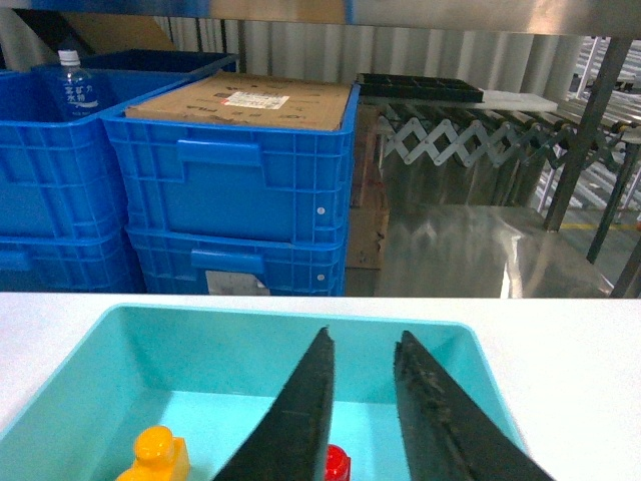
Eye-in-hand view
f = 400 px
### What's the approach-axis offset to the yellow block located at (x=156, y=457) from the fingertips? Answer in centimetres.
Close to 8.6cm.

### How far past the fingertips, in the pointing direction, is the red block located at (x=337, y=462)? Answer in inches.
3.2in.

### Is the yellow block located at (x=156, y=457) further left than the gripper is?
Yes.

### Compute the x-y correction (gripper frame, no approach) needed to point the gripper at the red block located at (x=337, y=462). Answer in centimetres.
The in-plane displacement from the gripper axis to the red block located at (x=337, y=462) amounts to 0.3cm left and 18.1cm down.

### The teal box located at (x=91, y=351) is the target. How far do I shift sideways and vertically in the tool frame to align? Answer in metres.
Aligning the claw with the teal box located at (x=91, y=351) in gripper coordinates takes 0.196m left and 0.155m down.

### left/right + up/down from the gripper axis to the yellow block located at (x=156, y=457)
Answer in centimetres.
The alignment correction needed for the yellow block located at (x=156, y=457) in the gripper's frame is 12.6cm left and 18.8cm down.

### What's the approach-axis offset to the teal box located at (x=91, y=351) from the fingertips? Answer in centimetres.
That'd be 15.3cm.

